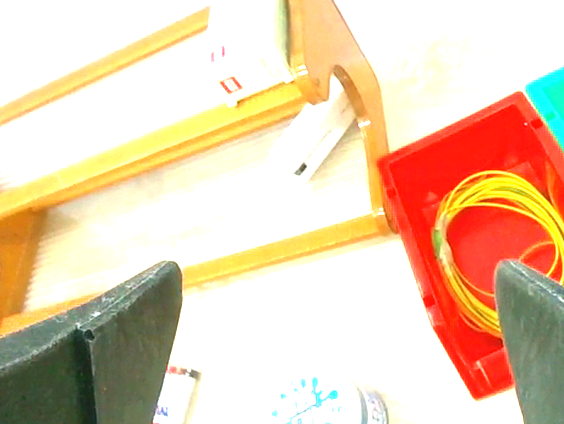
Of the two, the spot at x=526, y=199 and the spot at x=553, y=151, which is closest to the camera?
spot at x=553, y=151

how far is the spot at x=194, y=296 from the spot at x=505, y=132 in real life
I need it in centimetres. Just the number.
33.1

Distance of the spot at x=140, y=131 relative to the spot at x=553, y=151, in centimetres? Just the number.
32.5

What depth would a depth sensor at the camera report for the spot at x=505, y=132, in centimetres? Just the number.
38.6

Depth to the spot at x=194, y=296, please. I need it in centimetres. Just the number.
54.2

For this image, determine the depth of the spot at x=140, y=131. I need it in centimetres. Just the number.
46.2

